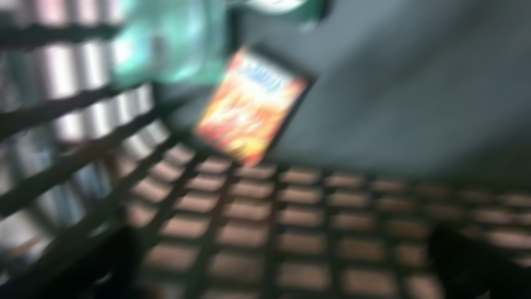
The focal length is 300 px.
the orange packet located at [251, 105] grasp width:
5.2 centimetres.
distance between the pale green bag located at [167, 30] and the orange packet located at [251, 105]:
7.3 centimetres.
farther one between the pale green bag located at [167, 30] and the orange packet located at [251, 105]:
The orange packet.
